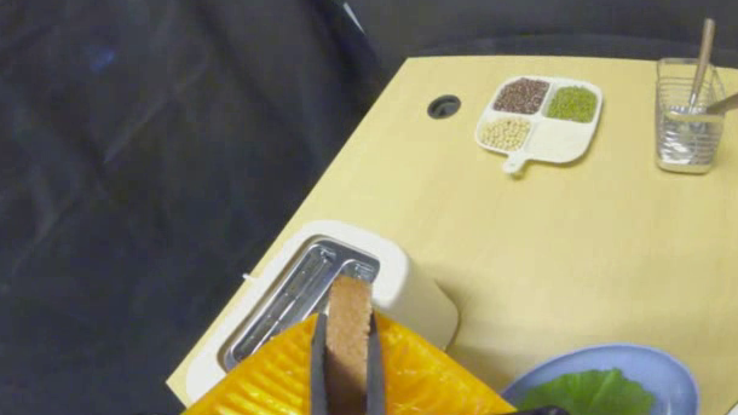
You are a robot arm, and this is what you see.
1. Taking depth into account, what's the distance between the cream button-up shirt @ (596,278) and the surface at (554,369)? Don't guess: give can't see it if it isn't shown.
can't see it
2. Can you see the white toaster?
Yes
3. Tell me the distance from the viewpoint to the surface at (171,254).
65.9 centimetres
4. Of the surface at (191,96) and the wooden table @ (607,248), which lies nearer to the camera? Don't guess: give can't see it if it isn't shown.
The wooden table @ (607,248)
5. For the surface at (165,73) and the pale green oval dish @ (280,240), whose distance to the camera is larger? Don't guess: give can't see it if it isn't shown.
can't see it
